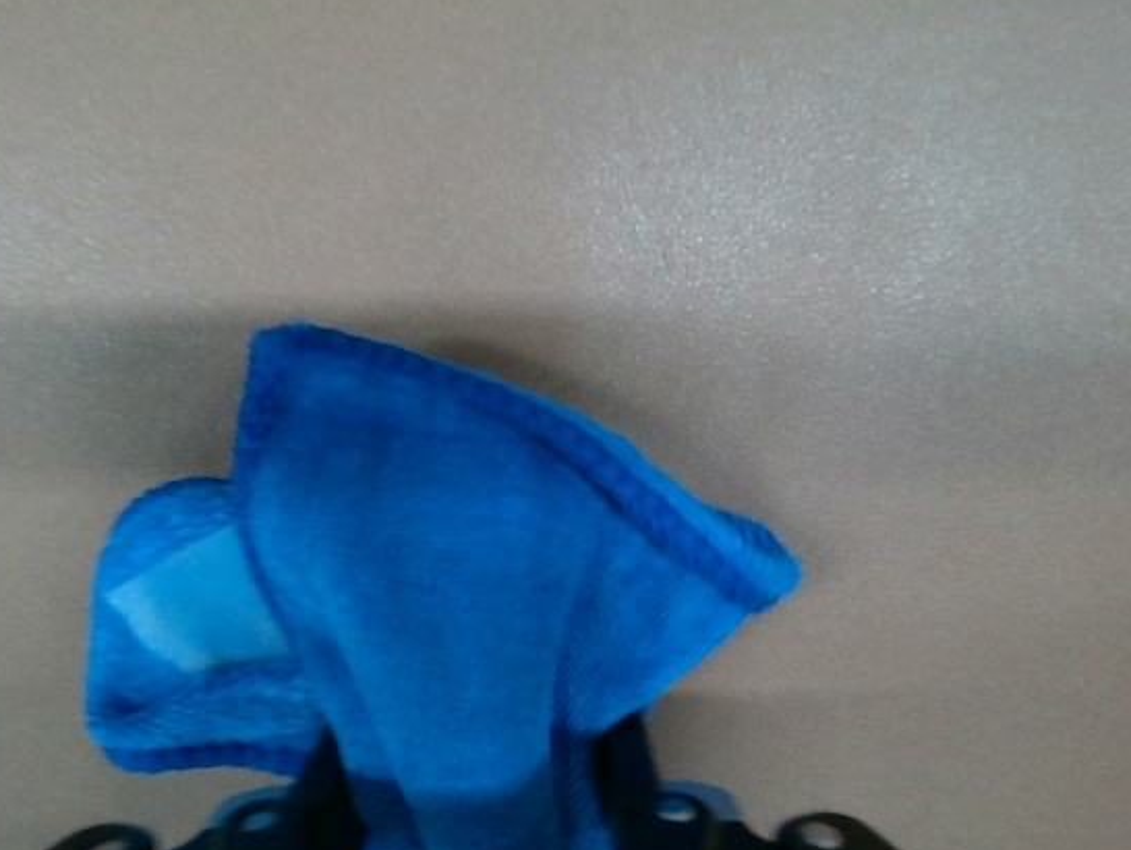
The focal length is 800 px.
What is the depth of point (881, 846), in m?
0.10
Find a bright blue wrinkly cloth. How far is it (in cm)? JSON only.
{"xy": [438, 571], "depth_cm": 12.1}
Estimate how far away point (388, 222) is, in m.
0.13
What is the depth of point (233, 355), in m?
0.14
